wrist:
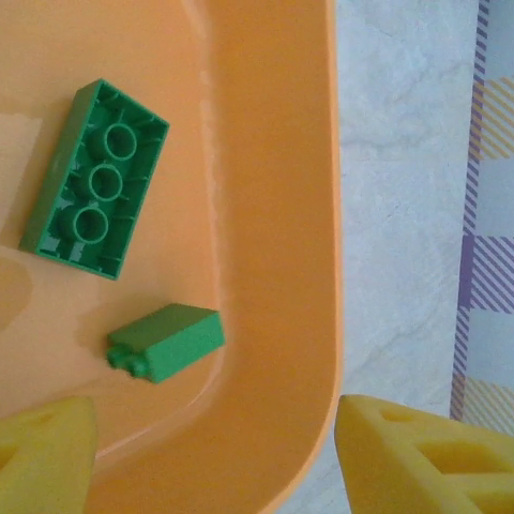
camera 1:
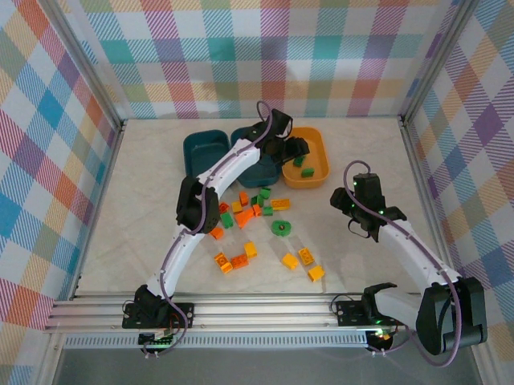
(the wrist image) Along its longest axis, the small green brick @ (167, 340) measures 4.8 cm.
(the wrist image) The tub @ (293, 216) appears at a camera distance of 18.9 cm.
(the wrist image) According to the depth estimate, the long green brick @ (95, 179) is 15.3 cm from the camera.
